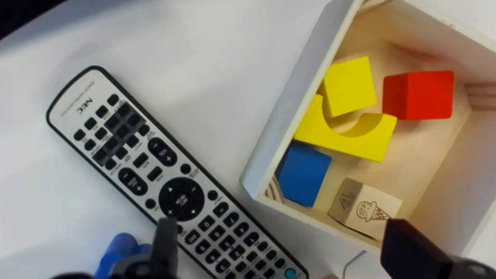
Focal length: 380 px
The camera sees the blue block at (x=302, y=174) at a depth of 256mm.
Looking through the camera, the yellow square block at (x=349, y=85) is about 233mm away.
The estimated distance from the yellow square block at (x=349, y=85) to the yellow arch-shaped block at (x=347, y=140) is 34mm.
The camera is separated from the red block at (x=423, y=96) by 240mm.
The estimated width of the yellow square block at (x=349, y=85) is 32mm.
